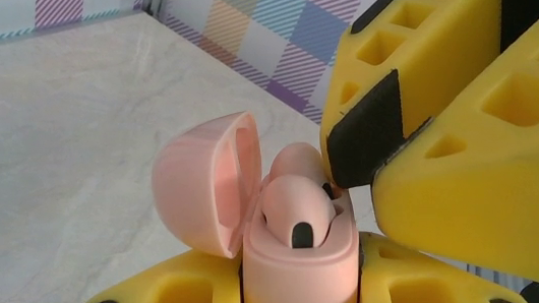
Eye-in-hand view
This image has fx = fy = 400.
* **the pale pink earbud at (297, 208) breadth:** 0.5 in
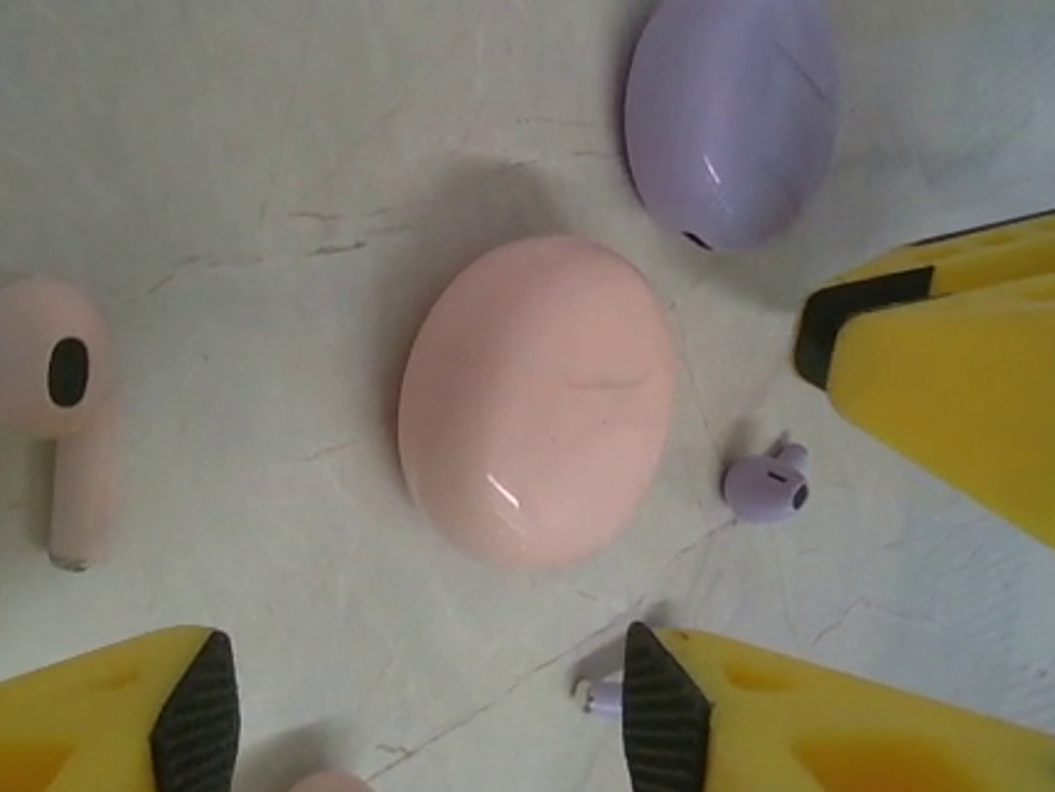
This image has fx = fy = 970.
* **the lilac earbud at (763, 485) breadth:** 0.6 in
